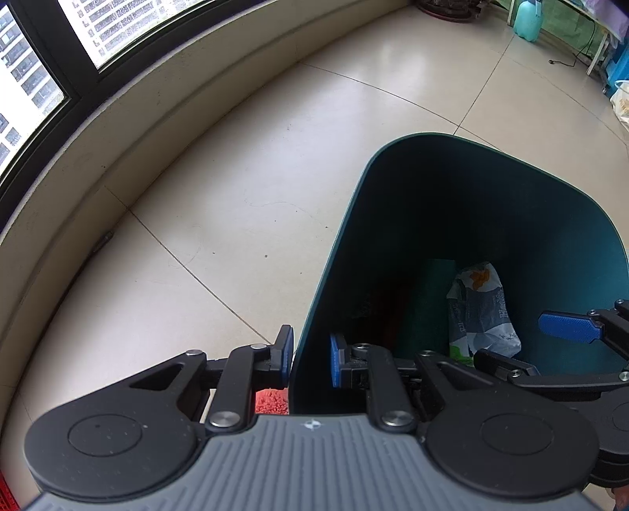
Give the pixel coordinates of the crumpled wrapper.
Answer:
[482, 311]

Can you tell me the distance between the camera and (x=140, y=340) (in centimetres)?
45.4

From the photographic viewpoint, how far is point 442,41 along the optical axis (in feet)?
2.47

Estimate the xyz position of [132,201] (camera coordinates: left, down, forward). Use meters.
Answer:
(0.417, -0.140, 0.573)

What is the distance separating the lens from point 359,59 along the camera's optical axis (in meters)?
0.71

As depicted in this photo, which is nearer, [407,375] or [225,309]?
[407,375]

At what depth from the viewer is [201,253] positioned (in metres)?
0.51

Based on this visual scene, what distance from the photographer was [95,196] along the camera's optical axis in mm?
486

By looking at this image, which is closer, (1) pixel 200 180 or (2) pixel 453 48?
(1) pixel 200 180

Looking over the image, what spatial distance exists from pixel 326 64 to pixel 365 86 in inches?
6.21

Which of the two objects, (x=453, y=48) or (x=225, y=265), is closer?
(x=225, y=265)

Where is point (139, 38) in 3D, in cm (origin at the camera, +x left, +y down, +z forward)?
(37.5, -47.6, 40.5)

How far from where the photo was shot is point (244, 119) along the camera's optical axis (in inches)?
24.99

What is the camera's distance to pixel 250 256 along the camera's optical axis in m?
0.50

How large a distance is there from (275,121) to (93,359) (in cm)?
64.7

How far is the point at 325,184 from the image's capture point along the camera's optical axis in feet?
1.77

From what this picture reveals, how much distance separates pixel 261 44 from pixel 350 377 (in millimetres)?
799

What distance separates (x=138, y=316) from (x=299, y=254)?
32.0 cm
